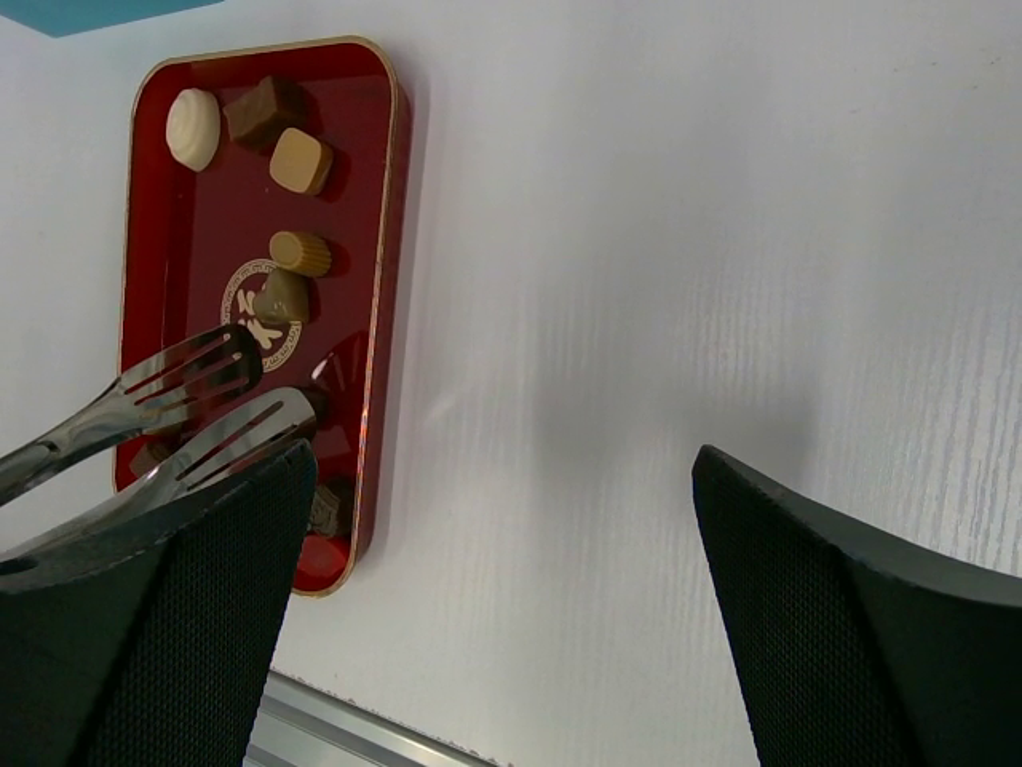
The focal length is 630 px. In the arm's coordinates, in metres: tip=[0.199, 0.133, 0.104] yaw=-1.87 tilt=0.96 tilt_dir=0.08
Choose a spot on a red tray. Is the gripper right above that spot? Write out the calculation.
Red tray: pixel (200, 227)
Spot straight below the gripper: (619, 431)
Error right in the image ≈ -0.222 m
Error up in the image ≈ 0.095 m
Image right, in the arm's axes = (cos(yaw), sin(yaw)) = (cos(-1.87), sin(-1.87)) = (-0.295, -0.956)
Image up, in the arm's axes = (-sin(yaw), cos(yaw)) = (0.956, -0.295)
Move = error right · image right + error up · image up = -0.222 · (-0.295, -0.956) + 0.095 · (0.956, -0.295) = (0.156, 0.184) m
New position = tip + move = (0.199, 0.133) + (0.156, 0.184) = (0.355, 0.317) m
Length of the move = √(0.156² + 0.184²) = 0.241 m
Lined up (within 0.02 m)? 0.241 ≥ 0.02, so no
